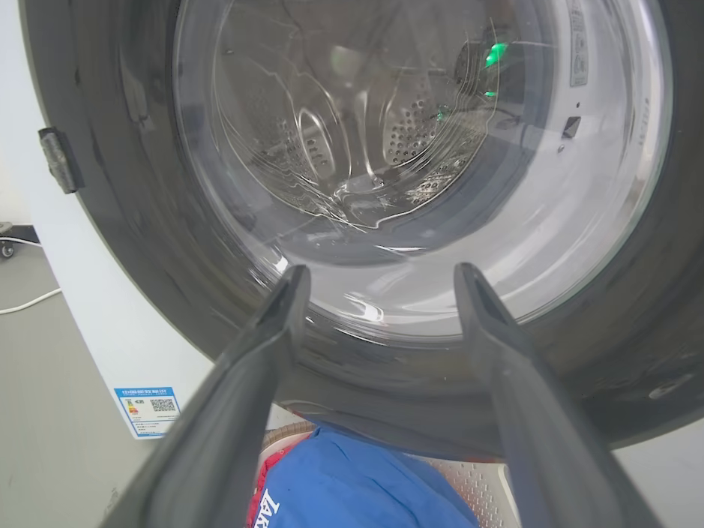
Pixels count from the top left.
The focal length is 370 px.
**Tell me the distance from the viewpoint to the spot at pixel (13,427).**
The spot at pixel (13,427) sits about 59.2 cm away.

**Tell me the distance from the viewpoint to the spot at pixel (389,494).**
The spot at pixel (389,494) sits about 40.7 cm away.

**Tell me the distance from the viewpoint to the spot at pixel (548,81).**
The spot at pixel (548,81) sits about 31.5 cm away.

**Tell me the distance from the viewpoint to the spot at pixel (90,267).**
The spot at pixel (90,267) sits about 37.5 cm away.

**Tell me the distance from the viewpoint to the spot at pixel (39,284).**
The spot at pixel (39,284) sits about 87.2 cm away.

